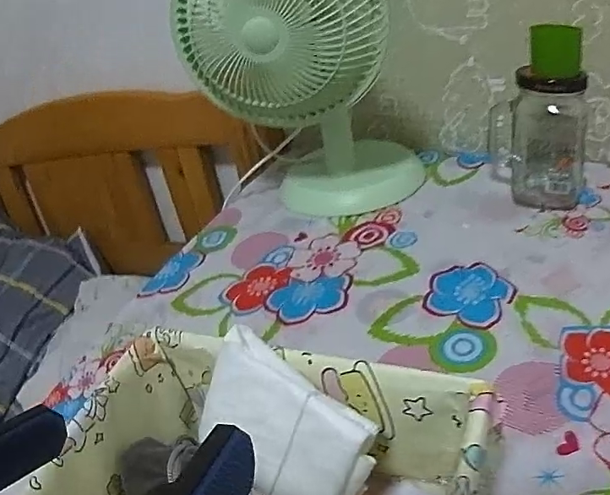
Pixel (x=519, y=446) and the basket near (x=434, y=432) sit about 90 mm from each other.
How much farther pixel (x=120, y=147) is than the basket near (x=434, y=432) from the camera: 650 mm.
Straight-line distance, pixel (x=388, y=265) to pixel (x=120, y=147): 614 mm.
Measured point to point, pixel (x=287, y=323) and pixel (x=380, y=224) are 163 mm apart.
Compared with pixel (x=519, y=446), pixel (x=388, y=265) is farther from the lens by 190 mm.
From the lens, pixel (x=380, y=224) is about 536 mm away.
